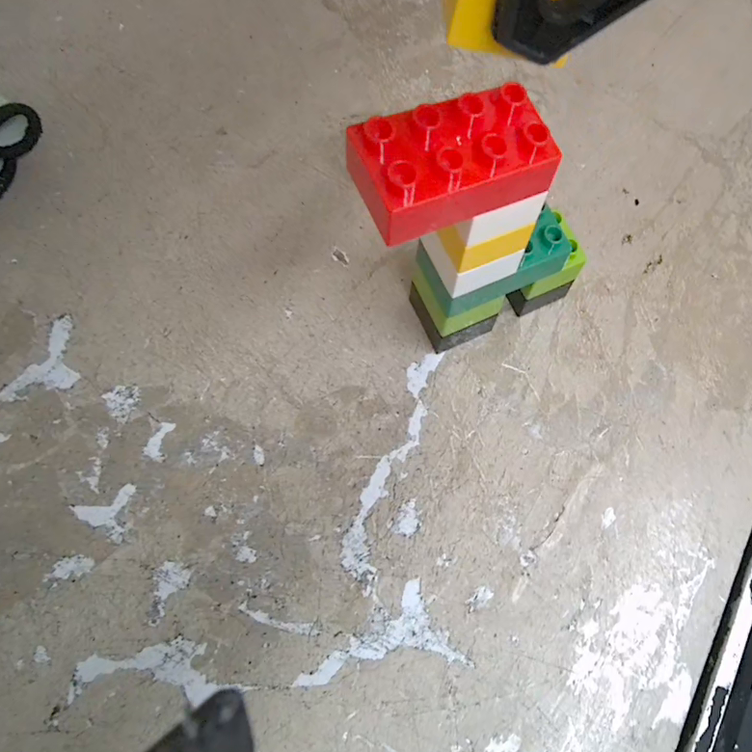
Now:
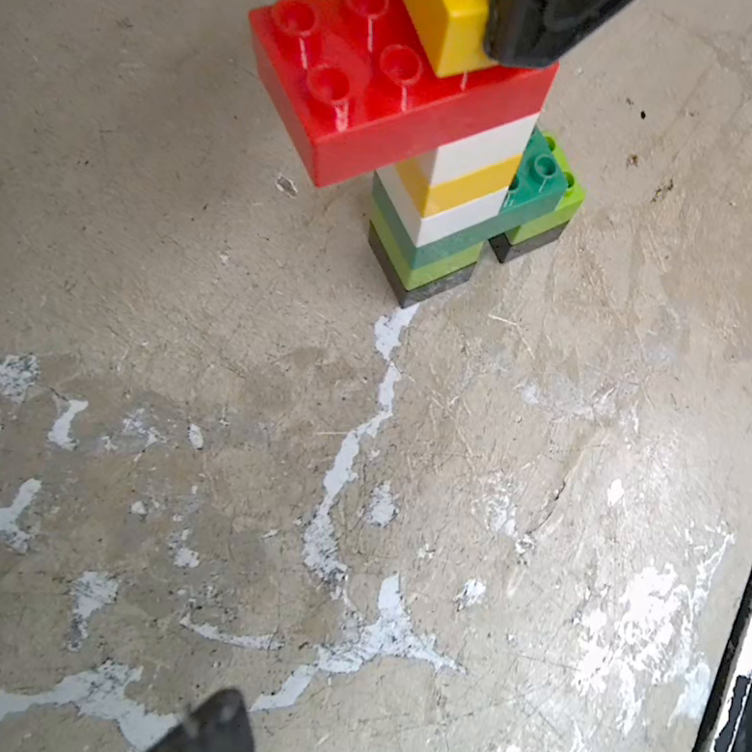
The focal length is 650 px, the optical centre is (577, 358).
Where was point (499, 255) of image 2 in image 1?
[516, 309]
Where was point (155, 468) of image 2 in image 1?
[225, 479]
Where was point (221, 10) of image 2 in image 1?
[295, 120]
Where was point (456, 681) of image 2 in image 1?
[466, 673]
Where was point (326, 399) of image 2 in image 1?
[365, 429]
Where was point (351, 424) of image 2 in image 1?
[384, 450]
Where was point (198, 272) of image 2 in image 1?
[267, 324]
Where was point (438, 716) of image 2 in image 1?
[449, 703]
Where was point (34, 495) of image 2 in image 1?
[129, 497]
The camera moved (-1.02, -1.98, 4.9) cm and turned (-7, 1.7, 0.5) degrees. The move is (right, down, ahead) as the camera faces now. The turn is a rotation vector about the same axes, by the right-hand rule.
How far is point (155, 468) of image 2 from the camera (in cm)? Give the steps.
Same point in image 1: (225, 479)
Lens distortion: small
With the camera's turn undone = (225, 479) rotated by (7, -1.7, -0.5) degrees = (206, 403)
Shift in y = 403 − 468 = -65 px
Pixels from centre = 403 − 358 = 45 px
Depth = (focal length × move down − pixels from centre × move ahead) / shift = (650 × (-1.98) − 45 × 4.9) / (-65) = (-1287 − 220.5) / (-65) = -1507.5 / (-65) = 23.2 cm
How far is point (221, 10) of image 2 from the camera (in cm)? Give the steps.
Same point in image 1: (295, 120)
Lens distortion: small, but non-square pixels can throw off triangulation
Depth ≈ 27.8 cm
